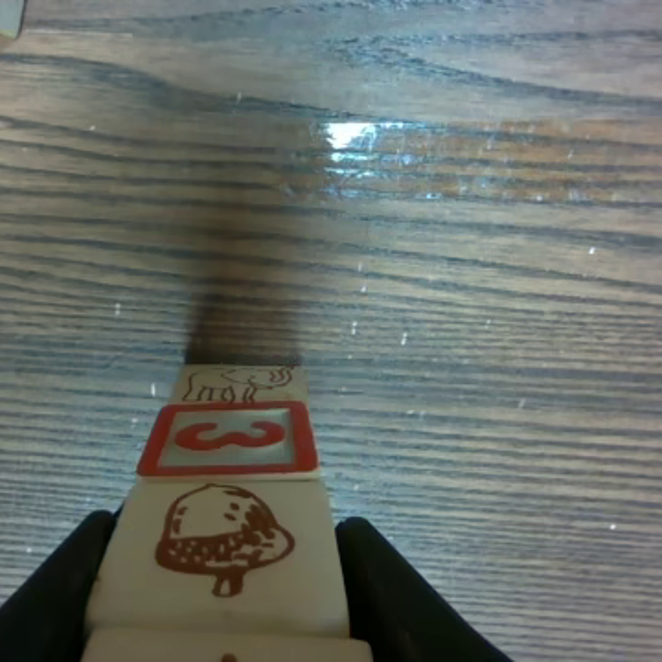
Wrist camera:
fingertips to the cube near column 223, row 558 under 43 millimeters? Yes.
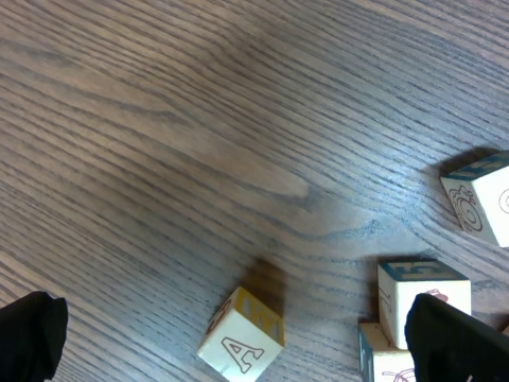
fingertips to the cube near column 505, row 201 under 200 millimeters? Yes.
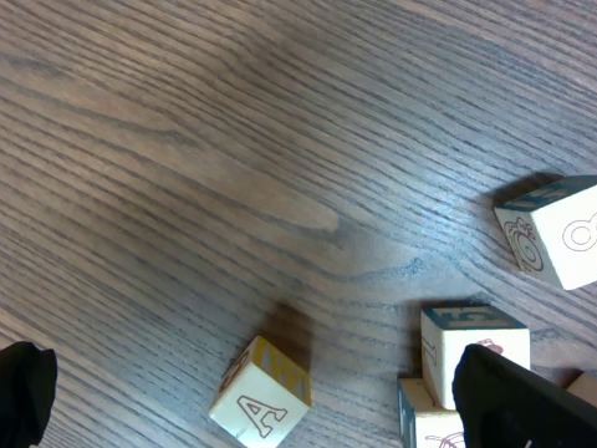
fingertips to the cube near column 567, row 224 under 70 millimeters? No.
